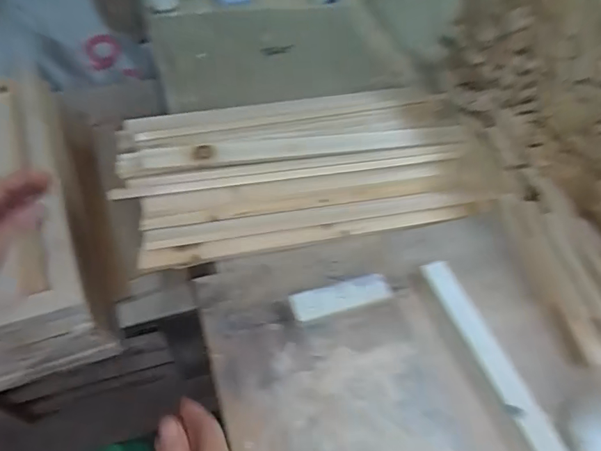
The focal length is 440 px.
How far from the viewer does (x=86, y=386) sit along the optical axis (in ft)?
3.128

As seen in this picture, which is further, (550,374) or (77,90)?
(77,90)

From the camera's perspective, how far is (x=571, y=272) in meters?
0.496

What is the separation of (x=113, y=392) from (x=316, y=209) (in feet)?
2.466

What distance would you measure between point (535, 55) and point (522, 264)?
0.996ft

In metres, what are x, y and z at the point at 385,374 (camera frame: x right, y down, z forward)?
(0.084, 0.148, 0.434)

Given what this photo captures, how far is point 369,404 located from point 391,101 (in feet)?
1.423

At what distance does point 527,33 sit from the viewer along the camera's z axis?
0.588m

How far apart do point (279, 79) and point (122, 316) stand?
0.528 metres

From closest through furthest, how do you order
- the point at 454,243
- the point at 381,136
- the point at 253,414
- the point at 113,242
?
1. the point at 253,414
2. the point at 454,243
3. the point at 381,136
4. the point at 113,242

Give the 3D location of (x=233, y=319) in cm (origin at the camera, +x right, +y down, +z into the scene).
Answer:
(-6.9, 9.7, 44.8)

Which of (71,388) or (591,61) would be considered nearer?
(591,61)

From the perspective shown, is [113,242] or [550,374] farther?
[113,242]

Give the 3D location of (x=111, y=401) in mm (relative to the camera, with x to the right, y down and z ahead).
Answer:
(-430, 402, 994)

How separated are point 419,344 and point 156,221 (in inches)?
12.49

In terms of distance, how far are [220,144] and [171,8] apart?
1.332 feet

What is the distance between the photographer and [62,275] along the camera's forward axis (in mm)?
507

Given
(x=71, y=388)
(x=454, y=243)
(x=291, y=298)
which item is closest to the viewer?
(x=291, y=298)

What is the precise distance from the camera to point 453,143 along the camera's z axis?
61.5 cm

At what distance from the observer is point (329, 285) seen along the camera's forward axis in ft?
1.533

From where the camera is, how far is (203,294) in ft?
1.535

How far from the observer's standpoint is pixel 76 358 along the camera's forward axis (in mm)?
615

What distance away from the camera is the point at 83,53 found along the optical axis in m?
1.075
